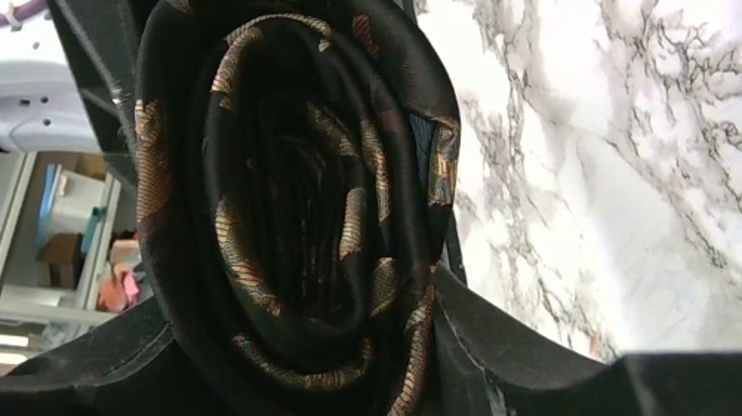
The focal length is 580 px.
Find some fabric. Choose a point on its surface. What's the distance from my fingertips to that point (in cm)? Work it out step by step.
Where the fingertips would meet: pixel (322, 250), depth ≈ 14.9 cm
Fabric: pixel (293, 222), depth ≈ 10.9 cm
Forward = object depth - fingertip depth = 10.9 - 14.9 = -4.0 cm
Right of the fingertips ≈ -0.4 cm
Down from the fingertips ≈ -1.0 cm
Total distance = √(forward² + right² + down²) = √((-4.0)² + (-0.4)² + (-1.0)²) = 4.1 cm
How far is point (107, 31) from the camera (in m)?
0.135
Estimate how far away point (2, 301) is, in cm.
188.6
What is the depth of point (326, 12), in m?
0.116
